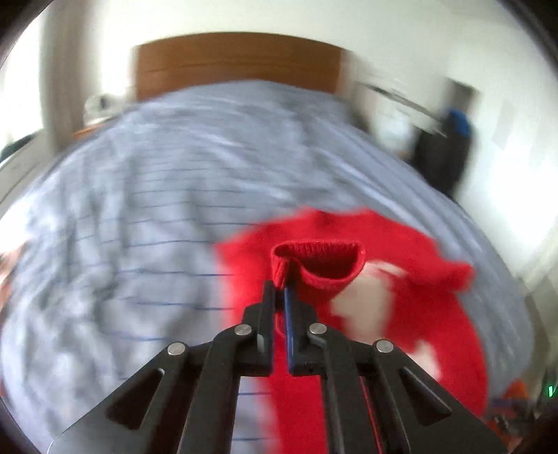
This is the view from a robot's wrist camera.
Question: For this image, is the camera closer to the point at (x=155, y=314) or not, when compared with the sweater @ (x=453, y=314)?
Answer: yes

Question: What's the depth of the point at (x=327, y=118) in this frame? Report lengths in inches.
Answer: around 43.5 inches

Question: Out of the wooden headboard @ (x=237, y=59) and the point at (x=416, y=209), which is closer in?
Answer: the point at (x=416, y=209)

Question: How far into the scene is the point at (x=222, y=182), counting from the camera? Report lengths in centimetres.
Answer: around 47.2 centimetres

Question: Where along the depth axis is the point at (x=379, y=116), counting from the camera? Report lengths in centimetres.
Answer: around 131.2 centimetres

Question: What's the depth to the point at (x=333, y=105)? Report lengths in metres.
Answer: around 1.260 metres

